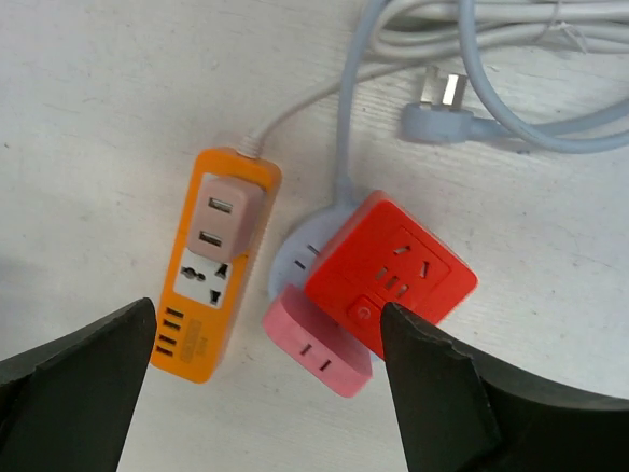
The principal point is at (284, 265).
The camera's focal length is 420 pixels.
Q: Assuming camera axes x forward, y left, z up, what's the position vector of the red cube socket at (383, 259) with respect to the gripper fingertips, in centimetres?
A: (4.2, -5.1, 1.9)
